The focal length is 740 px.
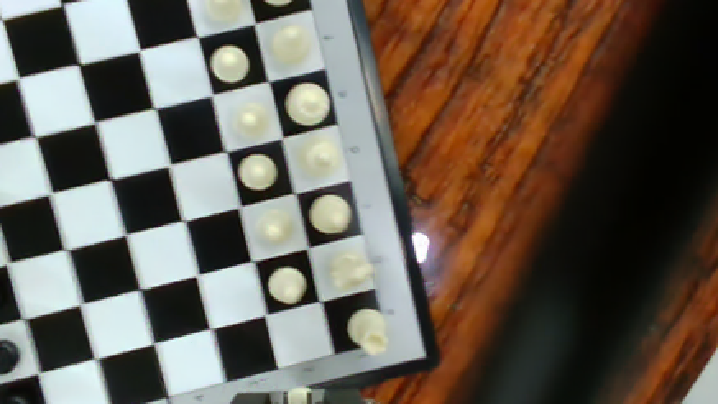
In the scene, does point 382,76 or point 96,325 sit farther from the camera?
point 382,76

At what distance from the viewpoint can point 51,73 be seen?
10.80 inches

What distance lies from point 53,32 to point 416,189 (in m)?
0.157

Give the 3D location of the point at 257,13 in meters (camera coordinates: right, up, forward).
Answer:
(-0.039, 0.072, 0.282)

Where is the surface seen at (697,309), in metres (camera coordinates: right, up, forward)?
(0.147, -0.047, 0.338)

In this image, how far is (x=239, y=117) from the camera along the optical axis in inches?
11.07

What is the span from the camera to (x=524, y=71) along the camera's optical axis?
0.316 m

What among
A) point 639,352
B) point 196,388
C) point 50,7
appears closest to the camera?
point 50,7

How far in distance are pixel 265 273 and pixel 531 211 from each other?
11.7 centimetres

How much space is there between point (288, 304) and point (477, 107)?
113mm

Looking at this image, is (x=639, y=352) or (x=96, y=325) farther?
(x=639, y=352)

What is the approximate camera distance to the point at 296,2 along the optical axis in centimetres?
28.4

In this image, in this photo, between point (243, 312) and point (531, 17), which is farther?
point (531, 17)

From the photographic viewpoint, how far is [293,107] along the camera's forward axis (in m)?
0.283

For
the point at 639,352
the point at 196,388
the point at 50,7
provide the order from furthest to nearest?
the point at 639,352
the point at 196,388
the point at 50,7

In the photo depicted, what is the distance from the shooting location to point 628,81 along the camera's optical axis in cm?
31.8

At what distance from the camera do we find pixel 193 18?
0.279 meters

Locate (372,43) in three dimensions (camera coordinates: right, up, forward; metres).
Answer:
(0.005, 0.062, 0.294)

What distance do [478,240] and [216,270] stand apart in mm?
112

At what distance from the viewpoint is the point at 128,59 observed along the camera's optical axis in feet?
0.911

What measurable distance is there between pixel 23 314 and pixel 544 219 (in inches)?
8.50

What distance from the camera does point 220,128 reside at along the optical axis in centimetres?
28.5
